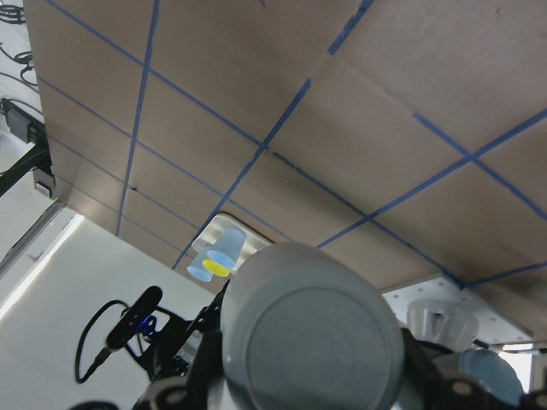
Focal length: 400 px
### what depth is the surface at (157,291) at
Close to 43.3 centimetres.

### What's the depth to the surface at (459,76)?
46.3 centimetres or so.

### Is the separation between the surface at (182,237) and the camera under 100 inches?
yes

